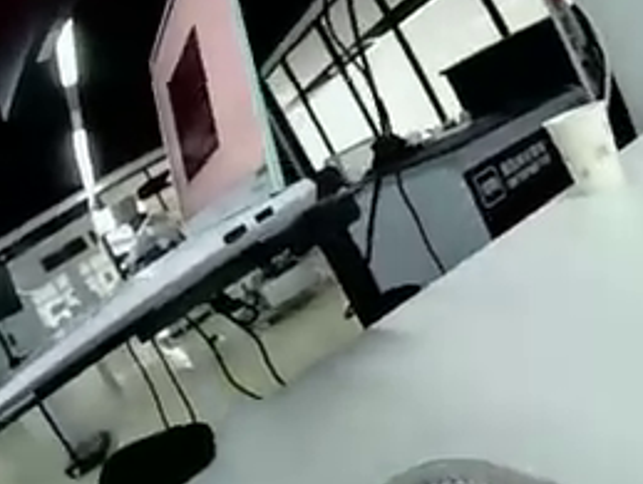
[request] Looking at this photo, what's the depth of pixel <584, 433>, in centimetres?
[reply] 17.9 centimetres.
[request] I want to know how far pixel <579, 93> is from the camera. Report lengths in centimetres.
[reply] 228.3 centimetres.
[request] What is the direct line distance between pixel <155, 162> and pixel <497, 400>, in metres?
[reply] 6.681 metres.
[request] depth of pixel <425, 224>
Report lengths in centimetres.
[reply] 223.7 centimetres.
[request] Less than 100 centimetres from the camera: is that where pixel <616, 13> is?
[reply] Nope.
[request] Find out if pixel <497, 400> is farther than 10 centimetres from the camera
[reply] Yep.
